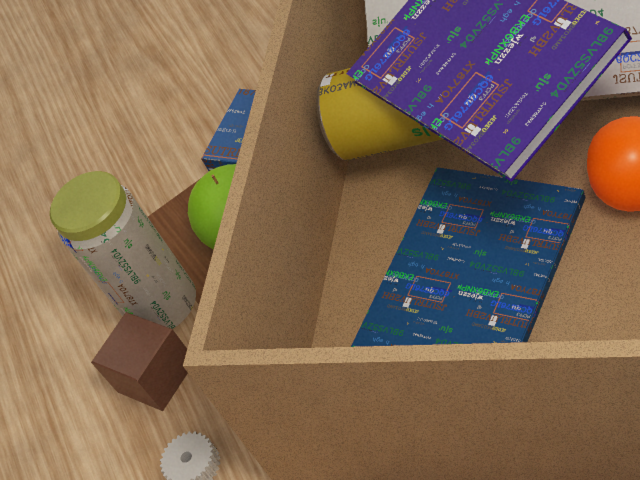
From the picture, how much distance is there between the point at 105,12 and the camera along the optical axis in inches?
53.59

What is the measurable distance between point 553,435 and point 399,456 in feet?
0.39

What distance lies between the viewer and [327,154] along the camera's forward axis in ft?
3.46

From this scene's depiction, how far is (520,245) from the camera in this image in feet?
3.20

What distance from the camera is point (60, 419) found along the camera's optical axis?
1.04 metres

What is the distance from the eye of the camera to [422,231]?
1.01 meters

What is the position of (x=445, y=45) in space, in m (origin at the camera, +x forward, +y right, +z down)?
(0.938, 0.095, -0.147)

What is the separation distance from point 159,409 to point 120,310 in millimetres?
91

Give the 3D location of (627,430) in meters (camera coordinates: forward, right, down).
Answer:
(0.779, 0.193, 0.120)

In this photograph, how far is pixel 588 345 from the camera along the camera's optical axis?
2.365ft

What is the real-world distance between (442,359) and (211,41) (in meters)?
0.62

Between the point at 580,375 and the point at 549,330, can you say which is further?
the point at 549,330

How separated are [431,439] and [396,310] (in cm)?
16.2

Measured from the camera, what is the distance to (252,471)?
94.7 centimetres

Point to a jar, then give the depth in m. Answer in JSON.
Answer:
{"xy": [122, 249], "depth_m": 0.968}

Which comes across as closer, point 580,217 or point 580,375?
point 580,375

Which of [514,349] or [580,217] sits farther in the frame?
[580,217]

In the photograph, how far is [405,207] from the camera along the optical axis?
1.05 m

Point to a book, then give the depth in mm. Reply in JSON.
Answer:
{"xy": [490, 71], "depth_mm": 901}
